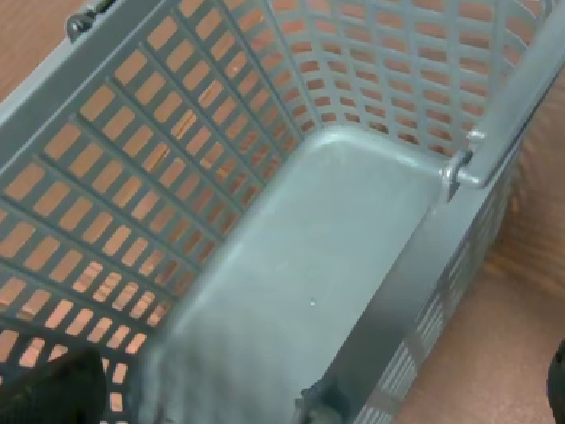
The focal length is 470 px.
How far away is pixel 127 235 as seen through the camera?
41.1 centimetres

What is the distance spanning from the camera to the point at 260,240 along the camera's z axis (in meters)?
0.499

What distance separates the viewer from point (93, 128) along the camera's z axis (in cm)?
34.7

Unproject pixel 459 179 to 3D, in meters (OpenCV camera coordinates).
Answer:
(0.063, -0.012, 0.163)

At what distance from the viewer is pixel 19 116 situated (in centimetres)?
31.2

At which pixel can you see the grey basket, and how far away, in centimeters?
(336, 227), 47.3 centimeters

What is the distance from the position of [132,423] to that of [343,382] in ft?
1.213

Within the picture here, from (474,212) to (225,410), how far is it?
0.345m

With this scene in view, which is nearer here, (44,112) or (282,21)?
(44,112)

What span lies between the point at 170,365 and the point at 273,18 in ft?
1.113

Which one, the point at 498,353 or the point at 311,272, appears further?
the point at 311,272

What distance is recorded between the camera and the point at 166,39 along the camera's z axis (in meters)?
0.362

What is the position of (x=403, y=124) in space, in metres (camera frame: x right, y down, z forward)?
(0.117, -0.085, 0.448)

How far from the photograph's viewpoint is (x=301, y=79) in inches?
18.04

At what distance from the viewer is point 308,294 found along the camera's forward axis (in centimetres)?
45.3

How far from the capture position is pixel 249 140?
18.37 inches

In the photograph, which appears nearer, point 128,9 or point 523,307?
point 128,9

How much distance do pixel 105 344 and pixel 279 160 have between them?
0.244 meters
